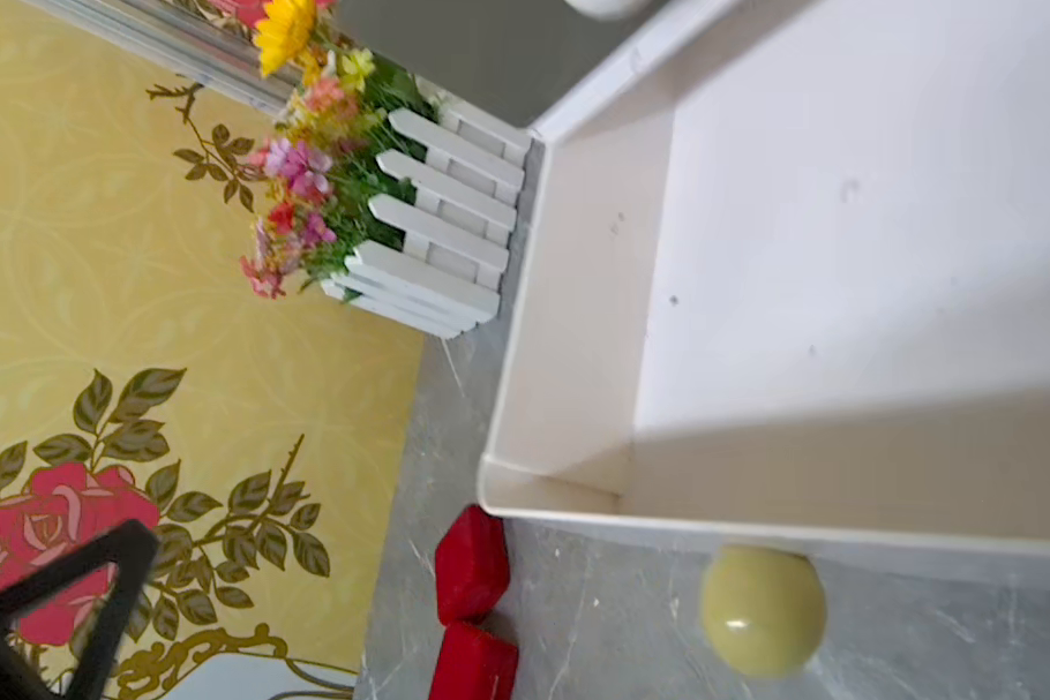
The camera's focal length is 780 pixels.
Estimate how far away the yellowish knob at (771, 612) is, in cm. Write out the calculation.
Actual span ≈ 2.8 cm
Endpoints: (701, 609), (826, 616)
Span in pixels = √((826 - 701)² + (616 - 609)²) = 125 px
Distance = focal length · actual span / span in pixels = 780 · 2.8 / 125 = 17.5 cm
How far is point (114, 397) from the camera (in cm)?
65.1
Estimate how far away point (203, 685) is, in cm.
62.7
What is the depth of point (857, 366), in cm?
20.0
